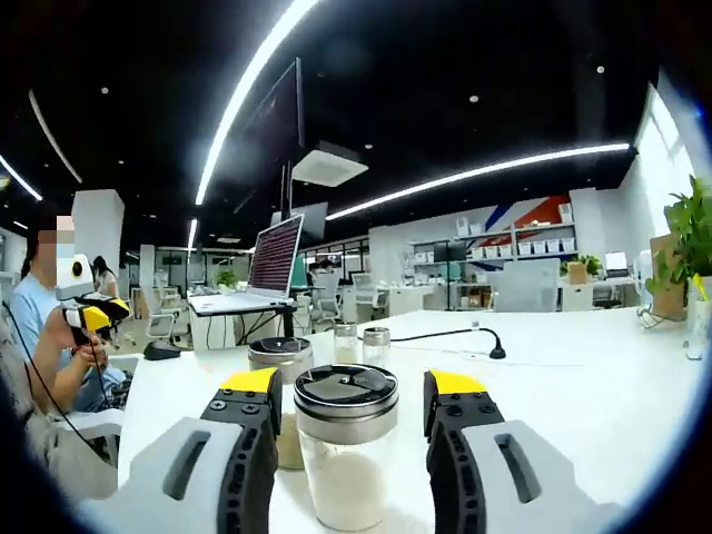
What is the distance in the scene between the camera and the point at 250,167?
741 millimetres

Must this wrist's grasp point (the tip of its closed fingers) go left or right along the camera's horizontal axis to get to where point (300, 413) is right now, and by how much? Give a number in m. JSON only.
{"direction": "left", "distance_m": 0.037}

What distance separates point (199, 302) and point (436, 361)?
0.605 meters

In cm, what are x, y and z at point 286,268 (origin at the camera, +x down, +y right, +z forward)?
(0.8, -18.2, 62.1)

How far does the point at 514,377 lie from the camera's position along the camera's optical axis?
0.924ft

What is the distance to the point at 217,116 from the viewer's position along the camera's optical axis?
1921mm

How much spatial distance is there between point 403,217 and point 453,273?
2.015 m

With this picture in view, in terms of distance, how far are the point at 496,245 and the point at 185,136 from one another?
228.65 inches

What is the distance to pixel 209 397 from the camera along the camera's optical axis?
26.2cm

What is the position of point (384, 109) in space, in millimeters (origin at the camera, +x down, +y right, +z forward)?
(-1751, 345, 2192)

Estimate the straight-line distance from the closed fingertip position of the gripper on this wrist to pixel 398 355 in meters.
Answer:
0.397

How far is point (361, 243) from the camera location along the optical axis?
5468 mm

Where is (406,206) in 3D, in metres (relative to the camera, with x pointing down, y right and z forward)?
(-1.315, 1.170, 4.979)

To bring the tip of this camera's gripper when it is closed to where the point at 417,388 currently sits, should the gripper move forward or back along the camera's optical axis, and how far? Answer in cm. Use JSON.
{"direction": "forward", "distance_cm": 18.8}

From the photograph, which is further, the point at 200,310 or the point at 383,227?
the point at 383,227

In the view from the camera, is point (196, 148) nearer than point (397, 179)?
Yes

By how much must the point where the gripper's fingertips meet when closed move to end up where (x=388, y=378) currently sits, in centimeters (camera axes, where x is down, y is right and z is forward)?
(0.3, 0.7, -1.7)

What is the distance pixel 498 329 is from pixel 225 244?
5199 mm

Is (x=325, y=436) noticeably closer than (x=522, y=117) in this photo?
Yes

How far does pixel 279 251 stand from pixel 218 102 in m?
2.318

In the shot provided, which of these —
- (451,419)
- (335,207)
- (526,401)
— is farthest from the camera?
(335,207)

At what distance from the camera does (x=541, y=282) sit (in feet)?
3.386

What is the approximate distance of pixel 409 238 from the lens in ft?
17.405

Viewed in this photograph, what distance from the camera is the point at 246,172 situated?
777 millimetres

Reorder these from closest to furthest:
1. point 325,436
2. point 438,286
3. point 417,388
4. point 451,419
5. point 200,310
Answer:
point 451,419, point 325,436, point 417,388, point 200,310, point 438,286

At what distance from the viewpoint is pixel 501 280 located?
4.238 ft

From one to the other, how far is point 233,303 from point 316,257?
4.825 m
